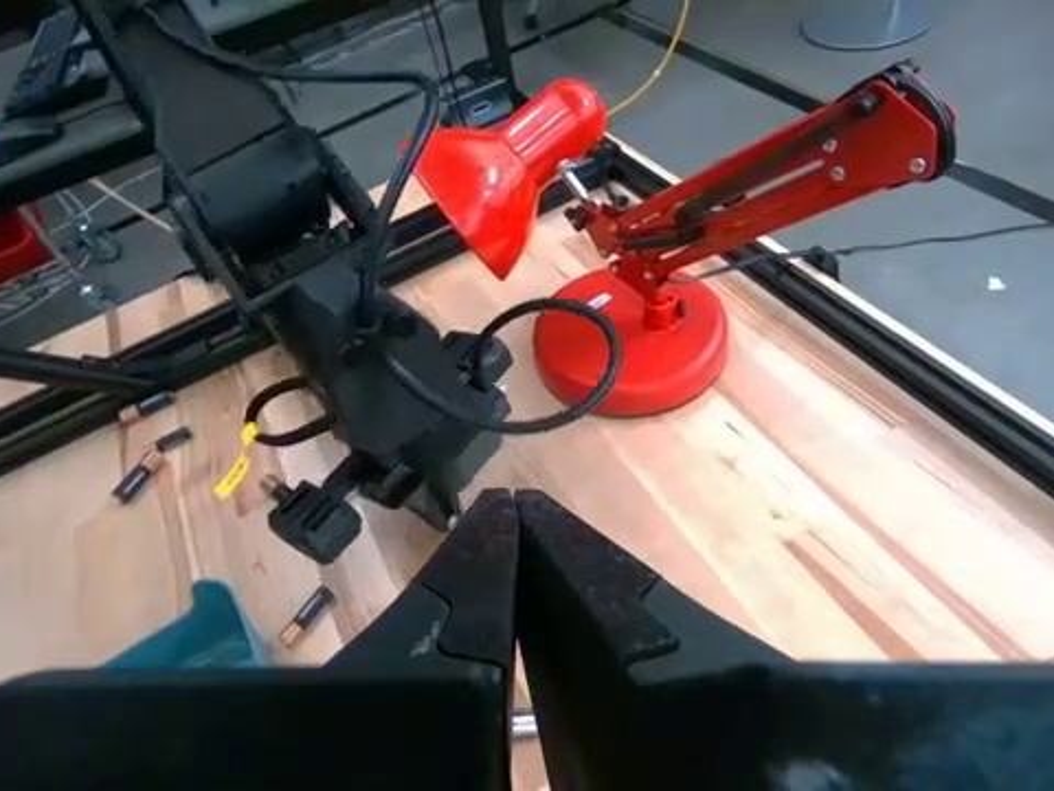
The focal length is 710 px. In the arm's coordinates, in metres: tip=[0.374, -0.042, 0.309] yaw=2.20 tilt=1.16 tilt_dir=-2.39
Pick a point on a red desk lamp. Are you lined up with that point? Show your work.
Red desk lamp: at (870, 143)
Spot straight below the gripper: below the picture
Offset right in the picture ≈ 0.156 m
Offset up in the picture ≈ 0.240 m
Picture right, in the arm's axes = (cos(yaw), sin(yaw)) = (cos(2.20), sin(2.20)) = (-0.589, 0.808)
Picture up, in the arm's axes = (-sin(yaw), cos(yaw)) = (-0.808, -0.589)
Move = offset right * picture right + offset up * picture up = 0.156 * (-0.589, 0.808) + 0.240 * (-0.808, -0.589) = (-0.286, -0.015) m
Goal = tip + move = (0.374, -0.042) + (-0.286, -0.015) = (0.088, -0.057) m
Distance to move = sqrt((-0.286)^2 + (-0.015)^2) = 0.286 m
Lined up (within 0.02 m)? 0.286 >= 0.02, so no
